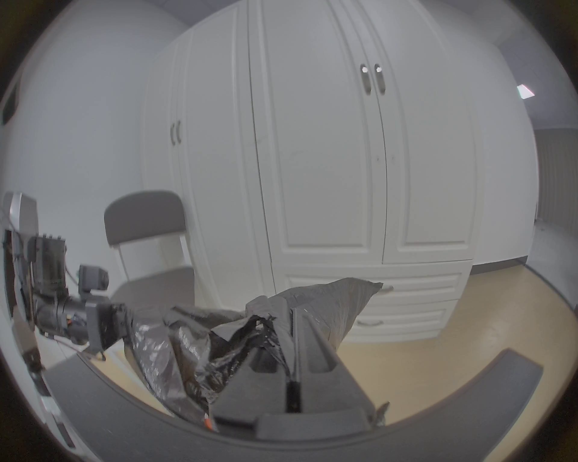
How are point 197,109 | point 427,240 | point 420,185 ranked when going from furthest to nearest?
point 197,109
point 427,240
point 420,185

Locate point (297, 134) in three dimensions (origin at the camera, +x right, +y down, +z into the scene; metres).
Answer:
(0.027, -0.297, 0.430)

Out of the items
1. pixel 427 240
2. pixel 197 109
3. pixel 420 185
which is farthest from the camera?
pixel 197 109

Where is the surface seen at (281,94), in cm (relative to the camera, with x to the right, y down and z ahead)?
(-2.2, -43.7, 40.0)

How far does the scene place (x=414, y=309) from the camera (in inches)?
18.96

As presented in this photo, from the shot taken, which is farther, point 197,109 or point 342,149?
point 197,109

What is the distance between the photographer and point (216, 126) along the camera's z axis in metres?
0.486

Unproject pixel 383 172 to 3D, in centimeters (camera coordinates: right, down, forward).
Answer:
(27.8, -17.3, 39.7)

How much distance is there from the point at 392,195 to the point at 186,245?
83.1 centimetres

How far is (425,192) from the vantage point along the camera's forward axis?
37.3cm

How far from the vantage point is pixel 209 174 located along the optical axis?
0.550 meters

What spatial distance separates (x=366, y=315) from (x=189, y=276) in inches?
28.97

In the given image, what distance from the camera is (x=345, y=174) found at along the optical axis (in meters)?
0.430

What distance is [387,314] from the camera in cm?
52.0

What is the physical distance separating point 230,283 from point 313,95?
81.1 cm

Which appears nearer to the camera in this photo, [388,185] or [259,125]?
[388,185]

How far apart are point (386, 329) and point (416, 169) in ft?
2.099

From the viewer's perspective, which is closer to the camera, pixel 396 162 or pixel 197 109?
pixel 396 162

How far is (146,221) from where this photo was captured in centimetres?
51.9

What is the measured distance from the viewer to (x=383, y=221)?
1.434ft

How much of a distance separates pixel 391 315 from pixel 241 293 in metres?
0.667

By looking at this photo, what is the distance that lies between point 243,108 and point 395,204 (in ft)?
1.946

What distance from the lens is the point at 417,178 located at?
0.371m
